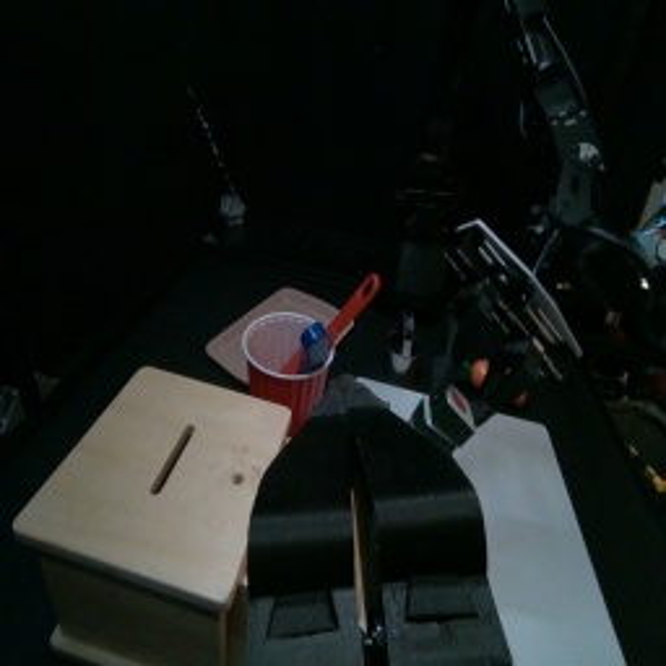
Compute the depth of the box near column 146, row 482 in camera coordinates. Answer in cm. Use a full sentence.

The box near column 146, row 482 sits 26.2 centimetres from the camera.

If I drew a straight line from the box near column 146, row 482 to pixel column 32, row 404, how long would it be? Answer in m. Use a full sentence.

Measured point to point, the box near column 146, row 482 and pixel column 32, row 404 are 0.229 metres apart.

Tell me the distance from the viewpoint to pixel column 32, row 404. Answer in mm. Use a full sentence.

The distance from the camera to pixel column 32, row 404 is 400 millimetres.

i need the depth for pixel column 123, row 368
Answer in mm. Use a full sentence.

In this image, the depth of pixel column 123, row 368 is roughly 481 millimetres.

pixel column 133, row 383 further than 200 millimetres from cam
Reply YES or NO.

YES

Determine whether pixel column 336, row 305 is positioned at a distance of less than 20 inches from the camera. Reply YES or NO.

NO

